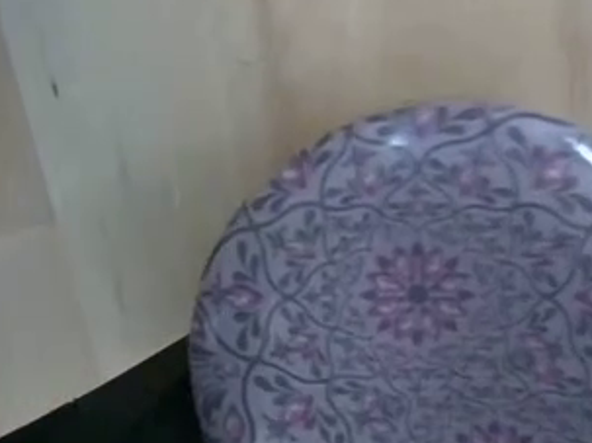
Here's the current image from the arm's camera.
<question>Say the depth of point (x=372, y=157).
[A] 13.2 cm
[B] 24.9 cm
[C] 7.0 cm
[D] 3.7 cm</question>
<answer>[C]</answer>
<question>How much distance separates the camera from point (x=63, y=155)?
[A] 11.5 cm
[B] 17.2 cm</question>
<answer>[A]</answer>
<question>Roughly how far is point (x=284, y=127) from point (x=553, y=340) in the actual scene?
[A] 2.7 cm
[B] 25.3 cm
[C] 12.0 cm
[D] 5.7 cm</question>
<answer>[D]</answer>
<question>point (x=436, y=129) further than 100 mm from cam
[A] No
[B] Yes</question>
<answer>[A]</answer>
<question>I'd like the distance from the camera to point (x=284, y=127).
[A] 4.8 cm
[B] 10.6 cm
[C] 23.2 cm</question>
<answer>[B]</answer>
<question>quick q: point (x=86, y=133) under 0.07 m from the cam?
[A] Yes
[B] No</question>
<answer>[B]</answer>
